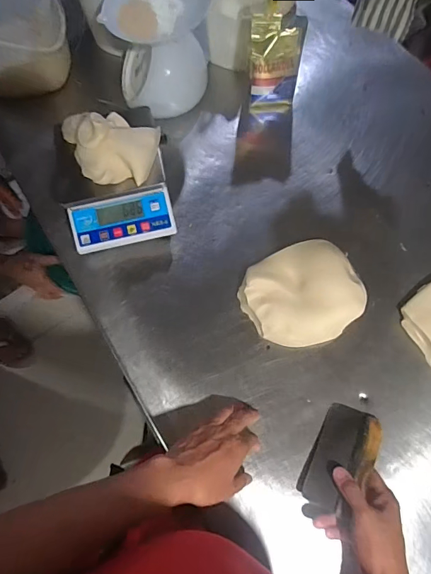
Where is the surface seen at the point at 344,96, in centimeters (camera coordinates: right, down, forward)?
(27.5, -40.7, 84.9)

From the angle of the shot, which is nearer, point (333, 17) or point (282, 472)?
point (282, 472)

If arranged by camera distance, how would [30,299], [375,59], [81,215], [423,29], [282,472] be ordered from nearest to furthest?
[282,472], [81,215], [375,59], [30,299], [423,29]

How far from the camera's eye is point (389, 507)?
0.50 meters

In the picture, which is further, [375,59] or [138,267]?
[375,59]

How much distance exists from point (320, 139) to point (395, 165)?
0.15 meters

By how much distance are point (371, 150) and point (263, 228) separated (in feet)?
0.94

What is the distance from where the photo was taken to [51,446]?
1.47m

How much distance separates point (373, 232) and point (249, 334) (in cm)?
29.6

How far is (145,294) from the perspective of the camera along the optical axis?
0.69 meters

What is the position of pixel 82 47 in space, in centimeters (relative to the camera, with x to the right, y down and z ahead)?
(-29.2, -52.8, 87.7)

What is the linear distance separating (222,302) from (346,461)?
1.008ft

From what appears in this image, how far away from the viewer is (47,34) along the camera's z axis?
2.626 ft

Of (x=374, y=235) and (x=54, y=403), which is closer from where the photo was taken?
(x=374, y=235)

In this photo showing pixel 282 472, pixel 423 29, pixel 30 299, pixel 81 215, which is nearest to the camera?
pixel 282 472

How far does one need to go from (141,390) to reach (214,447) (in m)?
0.18

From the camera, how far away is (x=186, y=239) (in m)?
0.72

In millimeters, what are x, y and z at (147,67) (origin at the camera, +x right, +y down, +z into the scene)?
(-131, -424, 769)

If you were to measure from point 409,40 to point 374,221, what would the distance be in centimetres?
179.5

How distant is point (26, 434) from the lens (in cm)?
147.0

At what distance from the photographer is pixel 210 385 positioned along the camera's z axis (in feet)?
2.09

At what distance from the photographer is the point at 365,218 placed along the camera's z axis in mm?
730

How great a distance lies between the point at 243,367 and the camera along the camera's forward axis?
64.4cm
